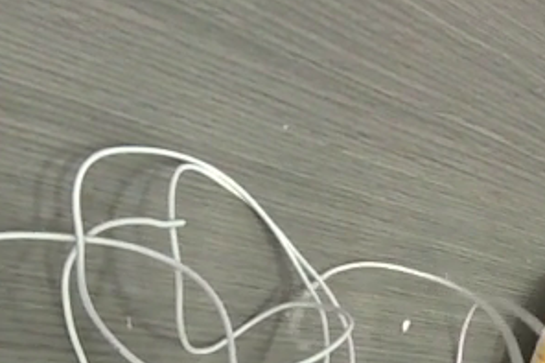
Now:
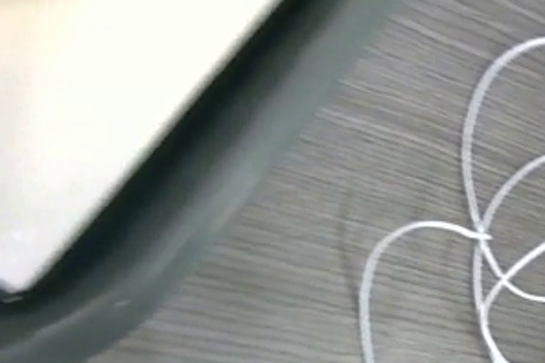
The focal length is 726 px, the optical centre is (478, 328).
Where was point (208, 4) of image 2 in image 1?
out of view
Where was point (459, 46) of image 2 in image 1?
out of view
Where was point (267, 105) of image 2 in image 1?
out of view
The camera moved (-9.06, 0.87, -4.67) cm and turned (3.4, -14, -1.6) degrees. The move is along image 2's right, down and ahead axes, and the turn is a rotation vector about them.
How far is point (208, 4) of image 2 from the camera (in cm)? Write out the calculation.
Same point in image 1: out of view, so can't triangulate
Depth by eye ~ 17.2 cm
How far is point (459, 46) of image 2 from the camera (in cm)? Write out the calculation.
Same point in image 1: out of view, so can't triangulate
Depth by eye ~ 24.9 cm
